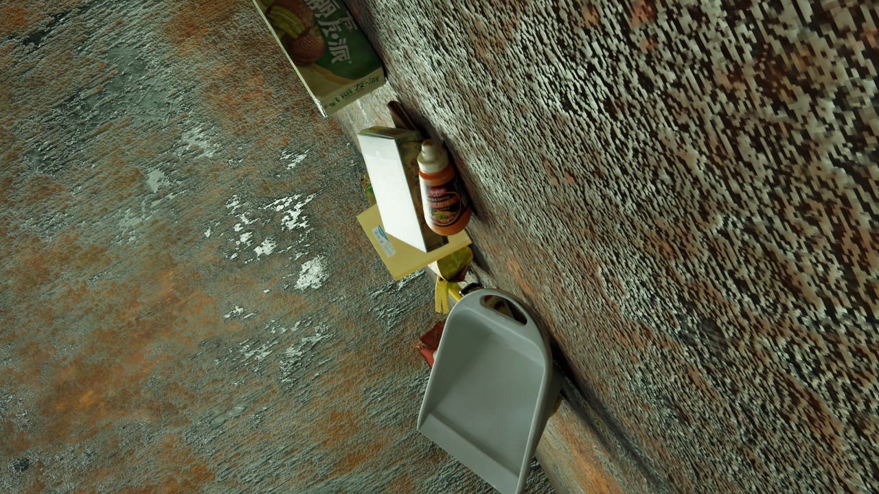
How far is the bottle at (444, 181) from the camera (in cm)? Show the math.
Edge pixels: (435, 140), (449, 235)
True span ≈ 13.3 cm
Apparent span = √((449 − 435)² + (235 − 140)²) = 96 px
Focal length ≈ 630 px
Depth = focal length × true span / apparent span = 630 × 13.3 / 96 = 87.3 cm
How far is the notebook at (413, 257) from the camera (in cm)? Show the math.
Edge pixels: (388, 271), (466, 232)
True span ≈ 15.4 cm
Apparent span = √((466 − 388)² + (271 − 232)²) = 87 px
Depth = focal length × true span / apparent span = 630 × 15.4 / 87 = 111.5 cm
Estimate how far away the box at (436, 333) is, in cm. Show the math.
Edge pixels: (419, 352), (505, 300)
True span ≈ 17.8 cm
Apparent span = √((505 − 419)² + (352 − 300)²) = 100 px
Depth = focal length × true span / apparent span = 630 × 17.8 / 100 = 112.1 cm
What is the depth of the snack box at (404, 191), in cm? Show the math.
Edge pixels: (386, 126), (423, 251)
True span ≈ 20.6 cm
Apparent span = √((423 − 386)² + (251 − 126)²) = 130 px
Depth = focal length × true span / apparent span = 630 × 20.6 / 130 = 99.8 cm
